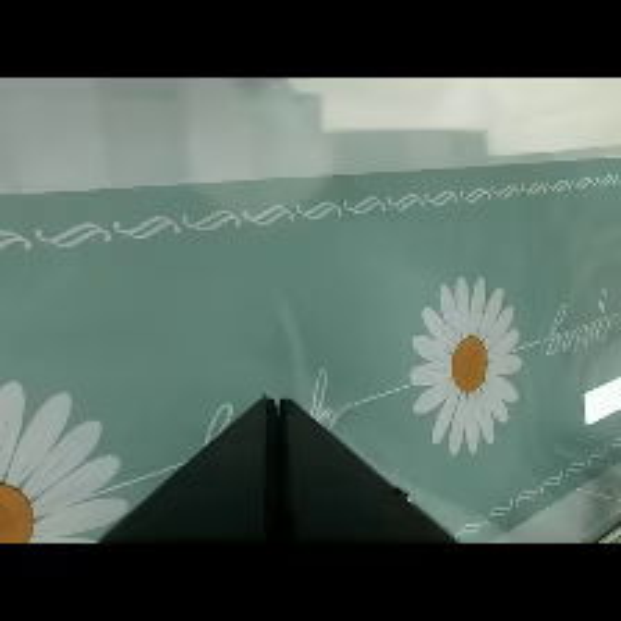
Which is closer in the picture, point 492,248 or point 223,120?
point 223,120

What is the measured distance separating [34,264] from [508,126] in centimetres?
33.9

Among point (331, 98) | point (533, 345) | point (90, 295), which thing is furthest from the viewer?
point (533, 345)

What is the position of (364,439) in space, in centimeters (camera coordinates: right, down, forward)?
(4.4, 6.9, 39.0)

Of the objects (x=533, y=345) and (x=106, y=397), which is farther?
(x=533, y=345)

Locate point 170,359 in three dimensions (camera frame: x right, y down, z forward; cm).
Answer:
(-5.6, 1.8, 31.2)

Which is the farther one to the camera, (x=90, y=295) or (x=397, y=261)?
(x=397, y=261)

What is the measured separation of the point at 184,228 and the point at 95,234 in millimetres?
44

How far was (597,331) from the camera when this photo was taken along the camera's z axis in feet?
1.80

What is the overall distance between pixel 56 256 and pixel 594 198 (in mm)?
435

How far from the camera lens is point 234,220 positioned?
0.33 metres

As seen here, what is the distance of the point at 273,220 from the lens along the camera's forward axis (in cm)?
34.6

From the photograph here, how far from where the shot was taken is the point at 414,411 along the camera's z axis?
0.42 meters

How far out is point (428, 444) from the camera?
16.71 inches

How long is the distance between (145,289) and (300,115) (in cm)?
12.9

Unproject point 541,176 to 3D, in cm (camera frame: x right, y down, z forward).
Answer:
(18.6, -10.7, 49.0)

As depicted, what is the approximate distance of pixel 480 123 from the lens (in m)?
0.45

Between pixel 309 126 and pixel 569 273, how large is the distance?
10.66 inches

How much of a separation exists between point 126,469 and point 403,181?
9.13 inches

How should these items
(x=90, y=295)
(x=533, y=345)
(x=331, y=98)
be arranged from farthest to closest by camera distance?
(x=533, y=345)
(x=331, y=98)
(x=90, y=295)

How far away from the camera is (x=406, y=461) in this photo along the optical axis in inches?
16.26

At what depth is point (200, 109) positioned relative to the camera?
317 mm

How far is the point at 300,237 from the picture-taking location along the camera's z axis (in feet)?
1.17
